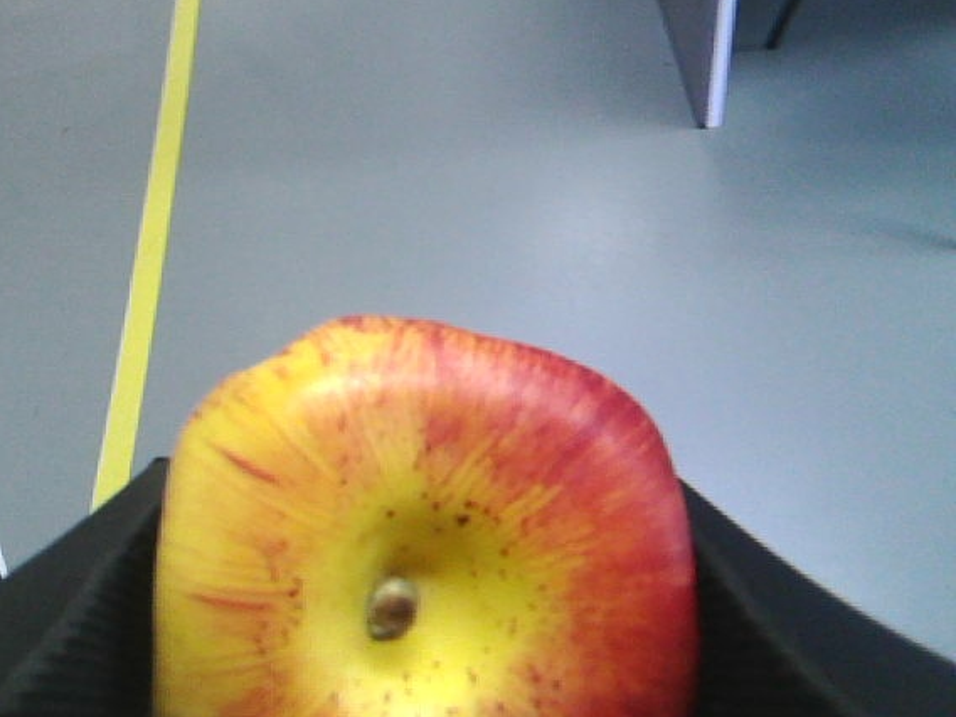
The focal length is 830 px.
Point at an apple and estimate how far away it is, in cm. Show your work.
Position in the image: (426, 544)
Edge pixels: (160, 530), (689, 530)
Apparent span = 689 - 160 = 529 px
Physical span ≈ 6.1 cm
Depth = focal length × physical span / apparent span = 830 × 6.1 / 529 = 9.6 cm
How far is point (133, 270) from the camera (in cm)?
155.6
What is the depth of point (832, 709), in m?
0.07
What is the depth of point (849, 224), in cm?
128.9
